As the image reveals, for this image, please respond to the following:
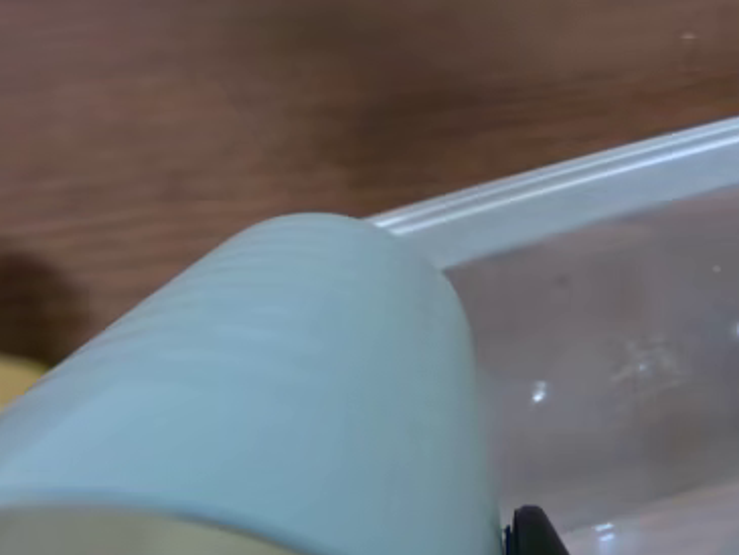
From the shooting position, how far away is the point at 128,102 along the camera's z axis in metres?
0.38

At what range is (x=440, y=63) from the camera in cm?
37.1

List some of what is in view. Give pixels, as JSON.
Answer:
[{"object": "pale blue-green cup", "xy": [235, 408]}]

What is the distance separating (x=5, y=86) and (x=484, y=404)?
0.997 ft

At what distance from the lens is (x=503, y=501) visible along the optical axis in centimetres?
33.8

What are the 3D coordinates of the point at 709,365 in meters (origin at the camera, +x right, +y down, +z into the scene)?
(0.188, 0.049, 0.338)

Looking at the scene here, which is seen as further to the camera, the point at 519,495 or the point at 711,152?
the point at 519,495

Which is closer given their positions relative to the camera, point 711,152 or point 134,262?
point 711,152

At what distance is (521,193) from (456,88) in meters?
0.12

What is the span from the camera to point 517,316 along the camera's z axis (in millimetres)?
350

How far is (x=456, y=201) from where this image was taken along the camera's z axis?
27.1 centimetres

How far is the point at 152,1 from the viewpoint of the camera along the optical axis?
0.39 metres

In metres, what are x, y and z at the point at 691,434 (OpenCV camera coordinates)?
(0.176, 0.086, 0.334)

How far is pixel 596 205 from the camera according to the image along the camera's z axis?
350mm

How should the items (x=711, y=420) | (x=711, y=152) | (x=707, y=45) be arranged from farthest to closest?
(x=707, y=45) → (x=711, y=420) → (x=711, y=152)

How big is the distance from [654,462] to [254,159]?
0.27 meters

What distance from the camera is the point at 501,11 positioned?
372 millimetres

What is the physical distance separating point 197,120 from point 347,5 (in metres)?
0.10
